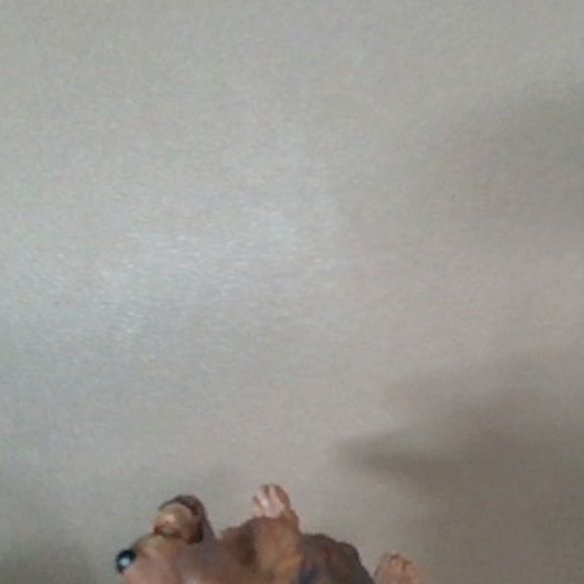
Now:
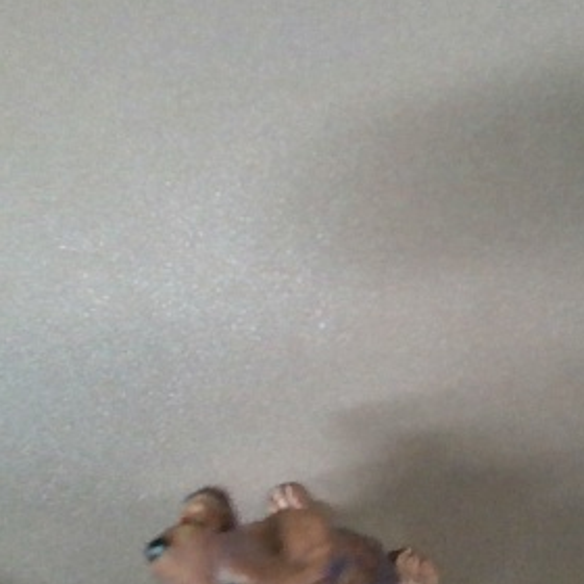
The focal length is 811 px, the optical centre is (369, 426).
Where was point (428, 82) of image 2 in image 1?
[201, 143]
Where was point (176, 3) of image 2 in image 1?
[10, 74]
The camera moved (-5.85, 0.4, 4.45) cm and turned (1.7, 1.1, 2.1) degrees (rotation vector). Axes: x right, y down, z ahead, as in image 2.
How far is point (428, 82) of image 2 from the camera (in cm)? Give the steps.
Match in image 1: (201, 143)
Lens distortion: small
Corrected for the turn = (201, 143) rotated by (-1.7, -1.1, -2.1) degrees = (177, 175)
Shift in x = 177 - 428 = -251 px
Pixels from centre = 177 - 369 = -192 px
Depth = (focal length * move right - pixels from centre * move ahead) / shift = (811 * (-5.85) - (-192) * 4.45) / (-251) = (-4744.35 - (-854.4)) / (-251) = -3889.95 / (-251) = 15.5 cm
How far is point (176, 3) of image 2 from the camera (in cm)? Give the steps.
Match in image 1: (10, 74)
Lens distortion: small
Corrected for the turn = (10, 74) rotated by (-1.7, -1.1, -2.1) degrees = (-17, 113)
Shift in x = -17 - 176 = -193 px
Pixels from centre = -17 - 369 = -386 px
Depth = (focal length * move right - pixels from centre * move ahead) / shift = (811 * (-5.85) - (-386) * 4.45) / (-193) = (-4744.35 - (-1717.7)) / (-193) = -3026.65 / (-193) = 15.7 cm
